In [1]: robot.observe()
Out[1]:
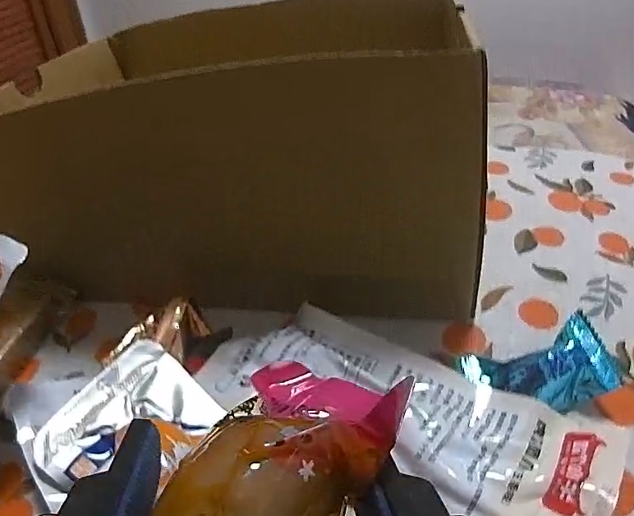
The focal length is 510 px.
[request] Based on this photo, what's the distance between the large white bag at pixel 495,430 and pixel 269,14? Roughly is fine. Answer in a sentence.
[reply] The large white bag at pixel 495,430 and pixel 269,14 are 348 mm apart.
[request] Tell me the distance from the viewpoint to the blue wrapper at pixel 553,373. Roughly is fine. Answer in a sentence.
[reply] Relative to the camera, the blue wrapper at pixel 553,373 sits at a depth of 177 mm.
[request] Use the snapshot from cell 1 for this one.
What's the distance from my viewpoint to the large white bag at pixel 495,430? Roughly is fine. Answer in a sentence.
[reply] From where the picture was taken, the large white bag at pixel 495,430 is about 170 mm away.
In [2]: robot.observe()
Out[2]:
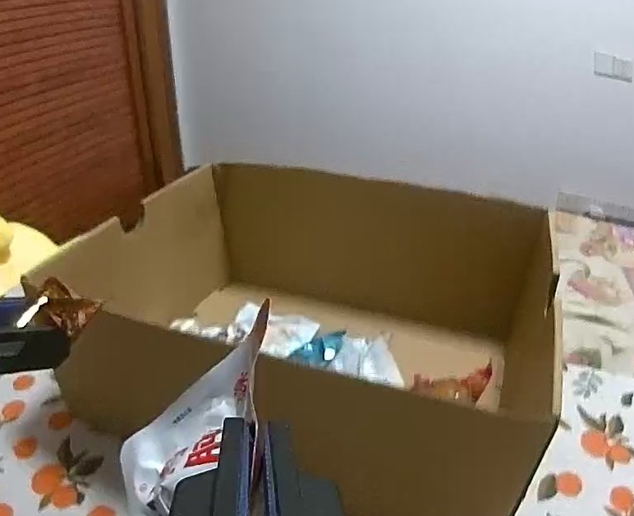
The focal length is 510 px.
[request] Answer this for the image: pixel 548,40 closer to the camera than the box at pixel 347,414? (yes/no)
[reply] No
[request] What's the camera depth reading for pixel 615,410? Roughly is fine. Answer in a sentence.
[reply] Pixel 615,410 is at a depth of 340 mm.
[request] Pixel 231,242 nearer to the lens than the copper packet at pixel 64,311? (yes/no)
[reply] No
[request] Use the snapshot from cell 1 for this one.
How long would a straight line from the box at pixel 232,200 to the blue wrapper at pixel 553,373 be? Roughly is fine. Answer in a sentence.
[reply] The distance separating the box at pixel 232,200 and the blue wrapper at pixel 553,373 is roughly 149 mm.
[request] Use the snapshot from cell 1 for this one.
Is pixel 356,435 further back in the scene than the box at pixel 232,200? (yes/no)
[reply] No
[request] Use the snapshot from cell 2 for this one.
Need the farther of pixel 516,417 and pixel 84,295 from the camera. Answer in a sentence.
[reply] Checking pixel 516,417 against pixel 84,295, the farther from the camera turns out to be pixel 84,295.
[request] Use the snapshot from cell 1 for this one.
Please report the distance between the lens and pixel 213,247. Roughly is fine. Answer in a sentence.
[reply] The camera is separated from pixel 213,247 by 232 mm.
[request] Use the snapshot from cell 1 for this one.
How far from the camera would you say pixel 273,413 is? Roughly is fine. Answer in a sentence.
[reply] Relative to the camera, pixel 273,413 sits at a depth of 108 mm.
